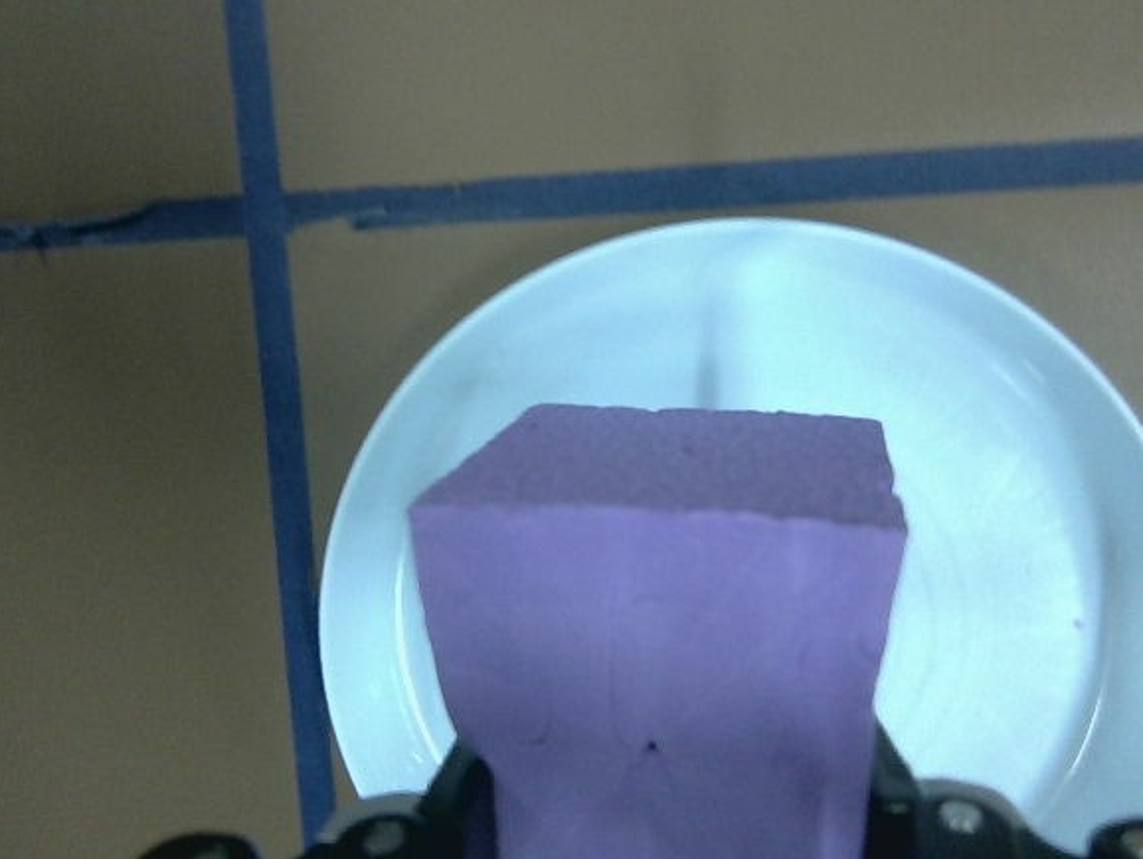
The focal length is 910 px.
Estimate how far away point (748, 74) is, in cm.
20.2
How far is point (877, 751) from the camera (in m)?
0.129
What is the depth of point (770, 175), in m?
0.203
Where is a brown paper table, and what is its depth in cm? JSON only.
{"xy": [115, 523], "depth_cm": 23.4}
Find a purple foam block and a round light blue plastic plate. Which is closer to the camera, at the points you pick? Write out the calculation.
Purple foam block: pixel (669, 622), depth ≈ 11.5 cm
Round light blue plastic plate: pixel (1027, 523), depth ≈ 19.9 cm
Compare the depths: 11.5 < 19.9
Closer to the camera: purple foam block
